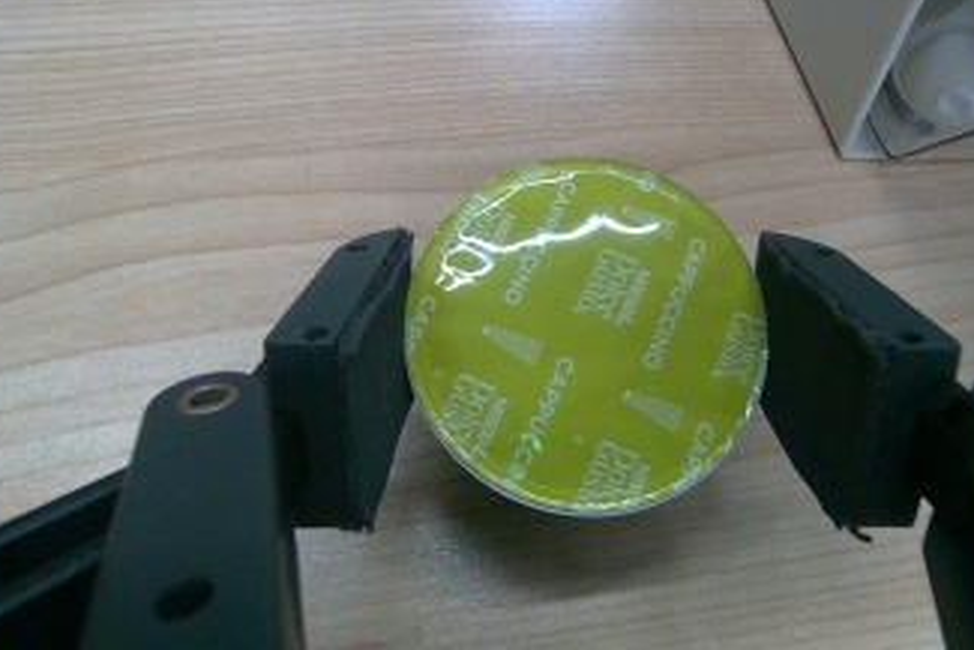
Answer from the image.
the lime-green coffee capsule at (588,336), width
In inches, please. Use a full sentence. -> The lime-green coffee capsule at (588,336) has a width of 1.9 inches.
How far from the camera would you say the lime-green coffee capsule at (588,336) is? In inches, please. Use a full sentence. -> The camera sees the lime-green coffee capsule at (588,336) at a depth of 3.4 inches.
